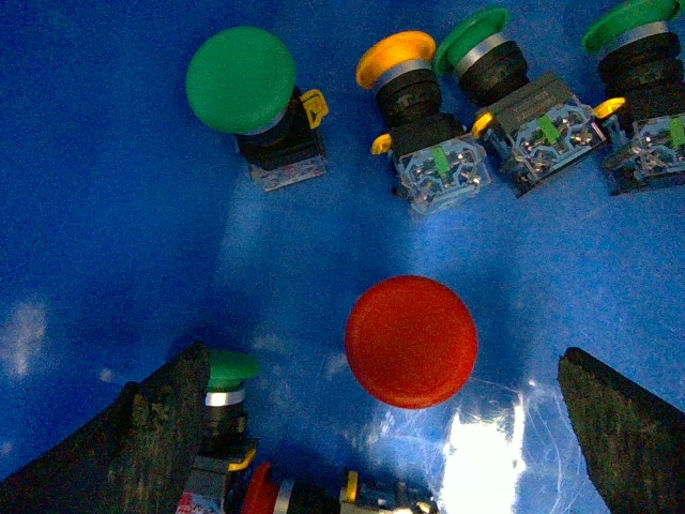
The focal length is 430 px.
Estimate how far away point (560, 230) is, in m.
0.19
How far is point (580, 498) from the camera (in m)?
0.17
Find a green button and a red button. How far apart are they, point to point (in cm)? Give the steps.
Green button: pixel (241, 74), depth ≈ 14.2 cm
Red button: pixel (410, 334), depth ≈ 12.2 cm
Offset across the image ≈ 9.9 cm
Depth offset = 14.2 - 12.2 = 2.0 cm
Total distance = sqrt(offset across the image^2 + depth offset^2) = sqrt(9.9^2 + 2.0^2) = 10.1 cm
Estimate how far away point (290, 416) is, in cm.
18.9
